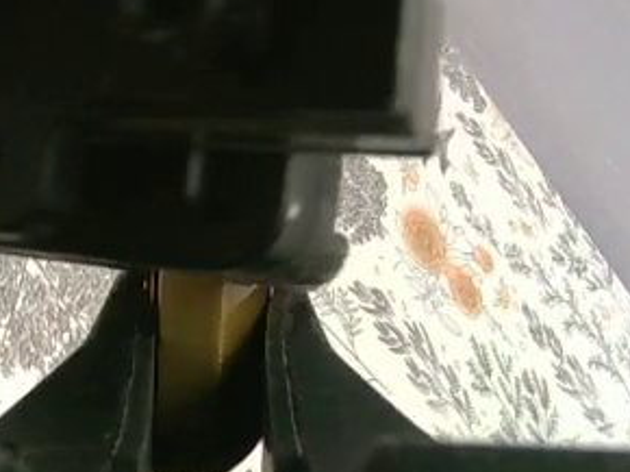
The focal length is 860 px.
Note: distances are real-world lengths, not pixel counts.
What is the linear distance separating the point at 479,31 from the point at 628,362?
10.30 inches

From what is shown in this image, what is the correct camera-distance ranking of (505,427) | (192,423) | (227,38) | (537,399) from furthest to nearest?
1. (537,399)
2. (505,427)
3. (192,423)
4. (227,38)

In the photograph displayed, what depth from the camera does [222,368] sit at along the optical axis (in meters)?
0.112

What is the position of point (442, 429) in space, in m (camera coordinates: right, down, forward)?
(0.064, 0.099, 0.458)

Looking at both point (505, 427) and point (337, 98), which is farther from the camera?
point (505, 427)

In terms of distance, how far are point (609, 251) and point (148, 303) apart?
62.4 cm

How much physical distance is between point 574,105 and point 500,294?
0.182 m

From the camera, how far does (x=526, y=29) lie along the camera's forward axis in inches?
24.82

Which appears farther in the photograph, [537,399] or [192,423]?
[537,399]

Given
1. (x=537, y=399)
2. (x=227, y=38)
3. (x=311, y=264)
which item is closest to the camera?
(x=227, y=38)

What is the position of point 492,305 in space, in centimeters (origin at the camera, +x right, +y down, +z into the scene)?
(10.6, 4.2, 53.8)

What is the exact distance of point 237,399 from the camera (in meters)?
0.116

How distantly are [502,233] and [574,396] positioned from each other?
112 mm

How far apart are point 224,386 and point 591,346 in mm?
537

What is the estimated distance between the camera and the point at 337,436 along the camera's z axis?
0.083 metres

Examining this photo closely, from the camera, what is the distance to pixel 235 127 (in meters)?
0.042

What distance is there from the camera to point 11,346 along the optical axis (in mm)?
299

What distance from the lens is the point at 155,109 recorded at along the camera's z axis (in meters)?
0.042

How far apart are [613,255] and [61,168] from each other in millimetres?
698

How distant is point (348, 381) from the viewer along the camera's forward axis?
0.100 meters

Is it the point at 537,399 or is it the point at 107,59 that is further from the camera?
the point at 537,399

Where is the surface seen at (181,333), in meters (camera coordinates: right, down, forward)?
(-0.017, 0.013, 0.111)

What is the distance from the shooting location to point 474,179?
582 mm
